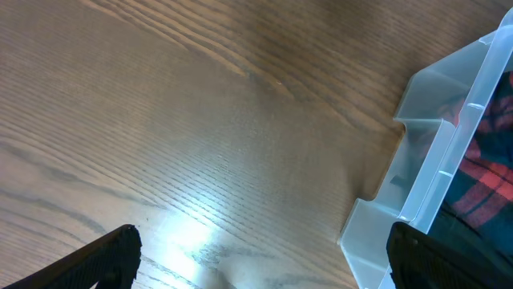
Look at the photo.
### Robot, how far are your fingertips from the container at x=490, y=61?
19.9 centimeters

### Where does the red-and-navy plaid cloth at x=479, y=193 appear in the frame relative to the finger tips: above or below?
Above

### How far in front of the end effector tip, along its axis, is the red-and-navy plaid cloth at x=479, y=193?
12.7 centimeters

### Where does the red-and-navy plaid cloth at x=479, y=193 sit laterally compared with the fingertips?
Right: 20.8 centimeters

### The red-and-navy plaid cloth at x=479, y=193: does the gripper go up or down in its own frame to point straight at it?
Down

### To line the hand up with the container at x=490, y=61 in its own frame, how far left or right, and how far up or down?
Right: 15.8 centimeters, then up: 4.6 centimeters

